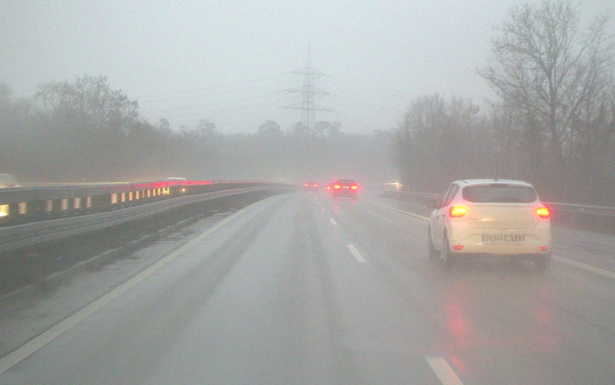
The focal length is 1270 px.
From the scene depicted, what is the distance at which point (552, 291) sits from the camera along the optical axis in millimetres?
19225

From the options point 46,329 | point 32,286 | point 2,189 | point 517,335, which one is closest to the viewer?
point 46,329

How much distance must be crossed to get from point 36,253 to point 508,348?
7.27 m

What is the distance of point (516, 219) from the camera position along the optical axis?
19342 mm

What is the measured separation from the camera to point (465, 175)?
19.5 metres

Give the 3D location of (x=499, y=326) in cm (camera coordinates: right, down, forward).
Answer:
(291, 201, 1922)

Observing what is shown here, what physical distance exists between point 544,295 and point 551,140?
92.3 inches

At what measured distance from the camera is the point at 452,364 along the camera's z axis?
399 inches

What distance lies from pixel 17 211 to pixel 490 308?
7.13 metres

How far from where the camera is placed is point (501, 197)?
766 inches

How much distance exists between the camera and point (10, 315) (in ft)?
44.3

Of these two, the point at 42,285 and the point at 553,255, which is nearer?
the point at 42,285

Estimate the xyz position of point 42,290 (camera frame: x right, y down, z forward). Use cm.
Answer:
(-326, 120, 1569)

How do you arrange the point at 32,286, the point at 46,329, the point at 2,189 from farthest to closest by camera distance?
the point at 2,189, the point at 32,286, the point at 46,329

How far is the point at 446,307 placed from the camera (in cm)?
1919

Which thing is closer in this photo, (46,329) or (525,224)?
(46,329)

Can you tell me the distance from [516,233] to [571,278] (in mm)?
1064

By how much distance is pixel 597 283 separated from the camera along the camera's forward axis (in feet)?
62.4

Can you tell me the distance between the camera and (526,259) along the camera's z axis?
19.3 meters

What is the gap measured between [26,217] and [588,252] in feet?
27.2

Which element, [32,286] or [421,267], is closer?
[32,286]

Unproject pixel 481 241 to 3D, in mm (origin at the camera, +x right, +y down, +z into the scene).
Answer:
(2654, 747, 19340)

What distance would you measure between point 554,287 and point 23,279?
8.11 m
